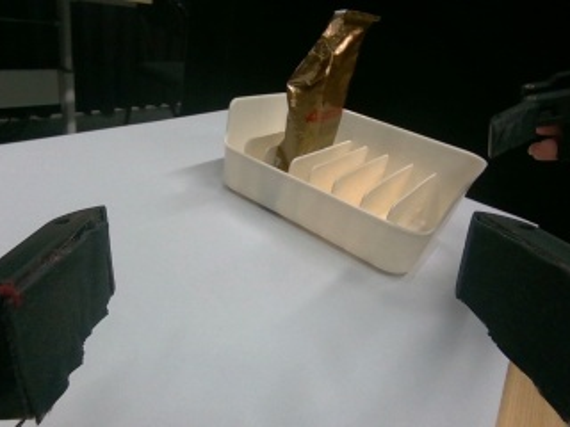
Between the gold-brown foil packet located at (x=317, y=84) and the point at (x=371, y=333), the one closer to the camera is the point at (x=371, y=333).
Compared with the point at (x=421, y=344), the point at (x=125, y=77) is farther from the lens by 203.8 cm.
From the viewpoint, the point at (x=239, y=242) is farther than the point at (x=273, y=406) by approximately 12.6 cm.
Looking through the camera, the point at (x=323, y=386) is about 22.9 cm away.
The range from the camera to the point at (x=227, y=29) is 135.7 cm.
